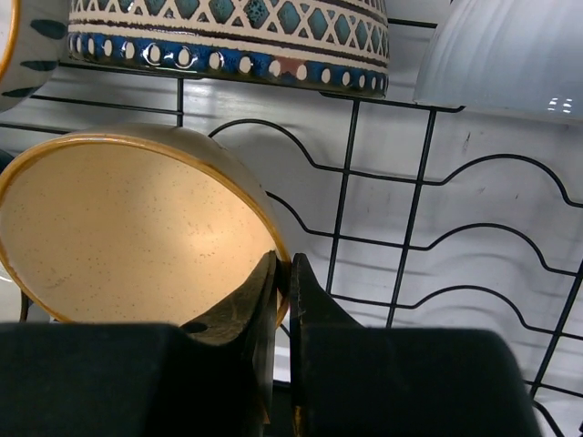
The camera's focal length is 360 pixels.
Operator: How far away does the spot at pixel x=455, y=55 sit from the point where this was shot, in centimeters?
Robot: 10.4
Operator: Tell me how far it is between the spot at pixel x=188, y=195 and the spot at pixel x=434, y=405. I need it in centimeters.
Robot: 15.4
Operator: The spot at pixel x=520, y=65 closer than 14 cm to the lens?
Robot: Yes.
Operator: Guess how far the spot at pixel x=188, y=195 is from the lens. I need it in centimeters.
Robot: 16.7
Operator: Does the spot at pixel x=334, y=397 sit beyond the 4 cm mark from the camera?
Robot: No.
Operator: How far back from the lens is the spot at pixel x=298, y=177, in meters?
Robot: 0.208
